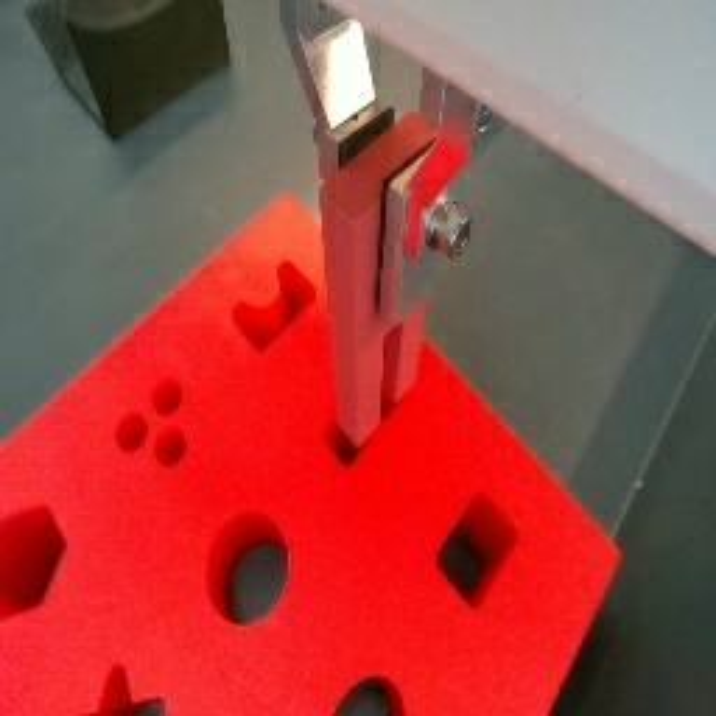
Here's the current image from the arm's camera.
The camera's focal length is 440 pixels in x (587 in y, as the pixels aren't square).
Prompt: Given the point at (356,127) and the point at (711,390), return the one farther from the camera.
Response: The point at (711,390) is farther.

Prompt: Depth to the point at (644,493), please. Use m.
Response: Somewhere near 0.254 meters.

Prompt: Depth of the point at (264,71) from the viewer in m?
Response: It's roughly 0.393 meters from the lens.

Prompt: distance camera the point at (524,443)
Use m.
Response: Depth: 0.269 meters.

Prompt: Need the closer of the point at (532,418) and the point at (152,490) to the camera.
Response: Should be the point at (152,490).

